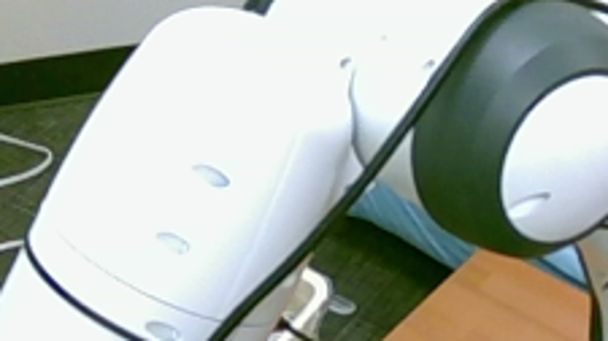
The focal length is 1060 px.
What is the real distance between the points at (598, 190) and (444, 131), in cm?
6.3
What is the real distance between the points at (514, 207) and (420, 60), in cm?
7.0
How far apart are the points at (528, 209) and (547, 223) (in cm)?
1.1
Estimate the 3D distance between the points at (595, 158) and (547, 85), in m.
0.034
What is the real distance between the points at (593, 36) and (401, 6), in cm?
8.1
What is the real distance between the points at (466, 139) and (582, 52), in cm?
5.3
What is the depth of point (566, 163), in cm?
39.0
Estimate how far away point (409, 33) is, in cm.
42.1
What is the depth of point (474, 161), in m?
0.389
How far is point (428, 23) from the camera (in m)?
0.418
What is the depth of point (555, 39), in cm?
39.1
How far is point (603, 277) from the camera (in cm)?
73.4
